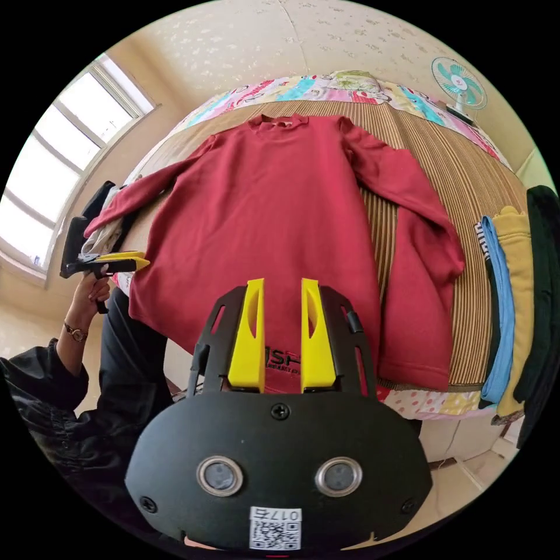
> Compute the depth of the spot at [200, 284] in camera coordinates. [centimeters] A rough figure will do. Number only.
26
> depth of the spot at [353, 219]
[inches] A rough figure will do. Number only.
8
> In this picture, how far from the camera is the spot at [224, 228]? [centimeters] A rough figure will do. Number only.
28
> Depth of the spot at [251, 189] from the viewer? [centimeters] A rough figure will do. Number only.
29
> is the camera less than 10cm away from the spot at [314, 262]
no
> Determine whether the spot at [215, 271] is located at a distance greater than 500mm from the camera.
no
